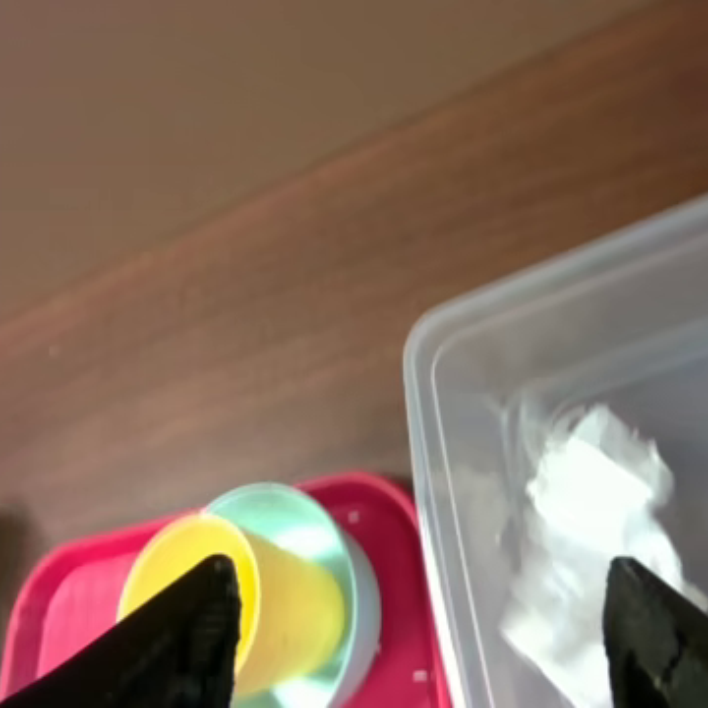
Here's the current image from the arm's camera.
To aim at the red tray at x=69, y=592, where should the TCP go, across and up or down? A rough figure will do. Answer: 23cm to the left; 24cm down
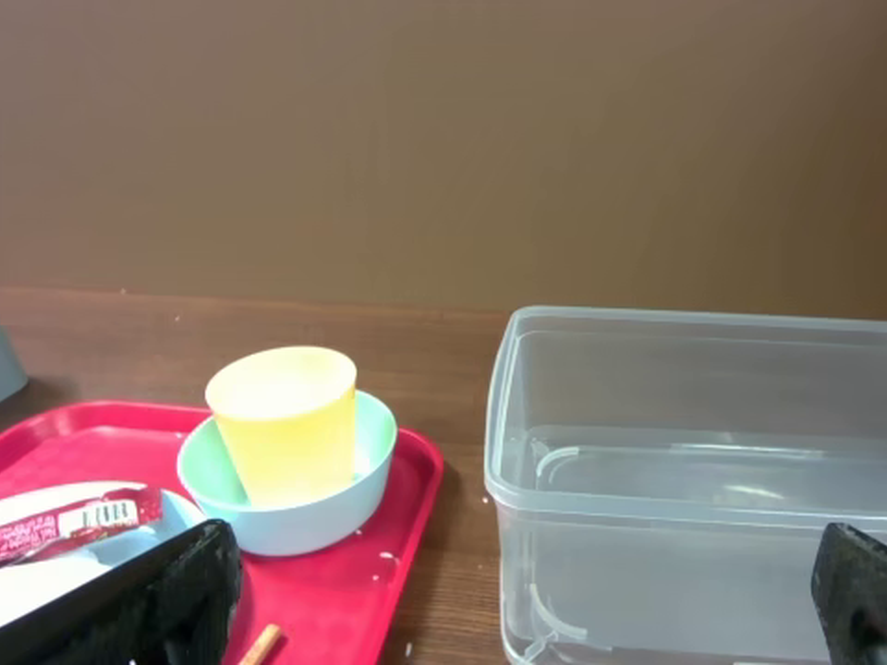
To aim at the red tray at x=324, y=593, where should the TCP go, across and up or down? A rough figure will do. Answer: 10cm to the left; 17cm down
